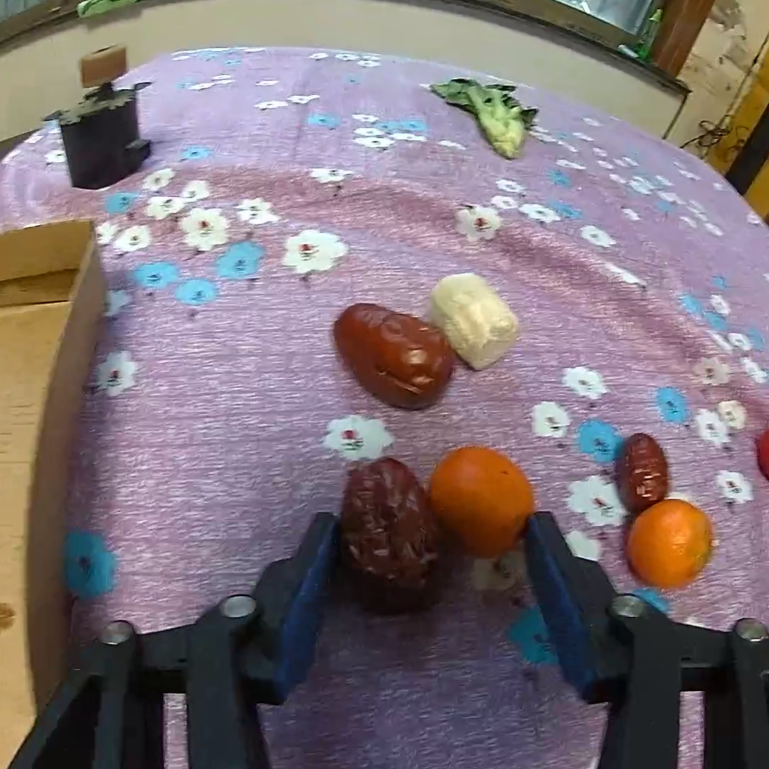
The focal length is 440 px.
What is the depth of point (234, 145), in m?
0.24
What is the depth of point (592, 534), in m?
0.14
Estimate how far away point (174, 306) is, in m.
0.16
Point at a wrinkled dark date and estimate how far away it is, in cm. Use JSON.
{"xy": [401, 358], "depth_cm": 14.1}
